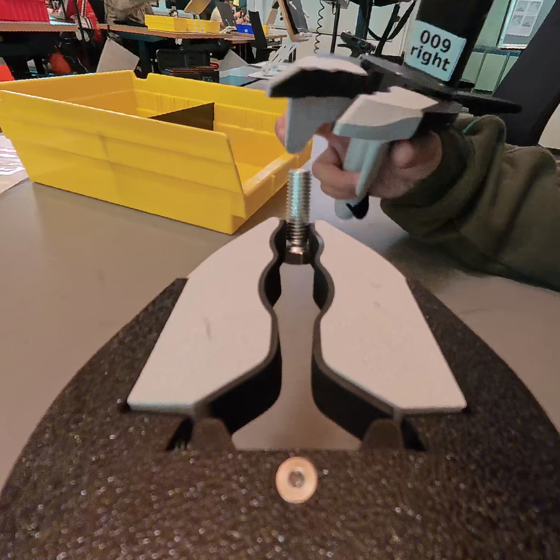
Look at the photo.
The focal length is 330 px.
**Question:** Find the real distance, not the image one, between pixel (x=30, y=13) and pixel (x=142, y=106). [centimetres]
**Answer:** 187.8 centimetres.

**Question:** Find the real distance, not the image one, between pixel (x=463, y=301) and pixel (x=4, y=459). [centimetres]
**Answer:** 30.7 centimetres.

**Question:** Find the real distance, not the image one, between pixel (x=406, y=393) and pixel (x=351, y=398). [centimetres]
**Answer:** 1.1 centimetres.

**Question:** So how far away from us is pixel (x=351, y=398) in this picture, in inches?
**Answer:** 2.7 inches.

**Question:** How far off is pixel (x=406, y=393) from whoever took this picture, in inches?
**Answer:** 2.6 inches.

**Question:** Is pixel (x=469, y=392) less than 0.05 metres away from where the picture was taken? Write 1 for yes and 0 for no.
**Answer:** 0

